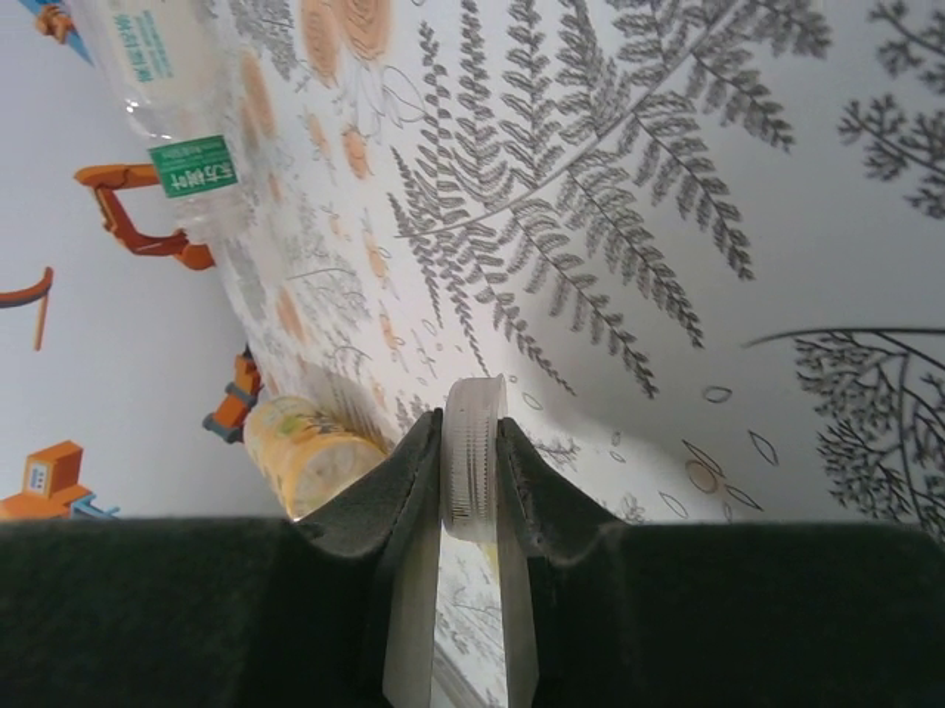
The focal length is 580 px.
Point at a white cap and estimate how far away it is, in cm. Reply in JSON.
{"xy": [476, 475], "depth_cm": 13.2}
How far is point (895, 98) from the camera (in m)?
0.067
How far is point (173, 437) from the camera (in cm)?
78.7
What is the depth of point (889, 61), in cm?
6.6
